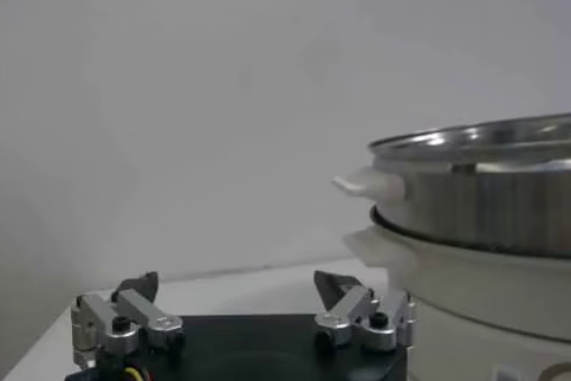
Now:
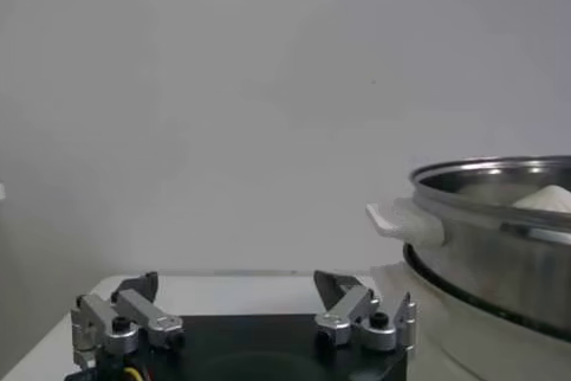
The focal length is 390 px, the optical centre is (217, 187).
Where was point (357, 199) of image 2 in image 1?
[319, 188]
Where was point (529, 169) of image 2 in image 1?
[468, 136]
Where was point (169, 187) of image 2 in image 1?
[137, 195]
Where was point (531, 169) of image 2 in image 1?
[470, 136]
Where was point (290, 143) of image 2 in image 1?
[251, 141]
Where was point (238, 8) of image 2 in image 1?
[189, 17]
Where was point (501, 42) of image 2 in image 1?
[428, 34]
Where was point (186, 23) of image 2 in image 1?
[140, 33]
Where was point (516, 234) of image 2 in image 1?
[465, 173]
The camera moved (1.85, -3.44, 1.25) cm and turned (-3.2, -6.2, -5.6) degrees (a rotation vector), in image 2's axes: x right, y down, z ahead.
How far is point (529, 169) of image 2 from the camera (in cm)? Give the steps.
Match in image 1: (468, 136)
Lens distortion: small
Corrected for the turn = (468, 136) rotated by (3.2, 6.2, 5.6) degrees = (540, 138)
Shift in y = 138 - 169 = -31 px
Pixels from centre = 138 - 187 = -49 px
Depth = (focal length * move down - pixels from centre * move ahead) / shift = (390 * (-3.44) - (-49) * 1.25) / (-31) = (-1341.6 - (-61.25)) / (-31) = -1280.35 / (-31) = 41.3 cm
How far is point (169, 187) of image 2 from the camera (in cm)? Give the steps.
Match in image 1: (137, 195)
Lens distortion: small
Corrected for the turn = (137, 195) rotated by (3.2, 6.2, 5.6) degrees = (181, 168)
Shift in y = 168 - 187 = -19 px
Pixels from centre = 168 - 187 = -19 px
Depth = (focal length * move down - pixels from centre * move ahead) / shift = (390 * (-3.44) - (-19) * 1.25) / (-19) = (-1341.6 - (-23.75)) / (-19) = -1317.85 / (-19) = 69.4 cm
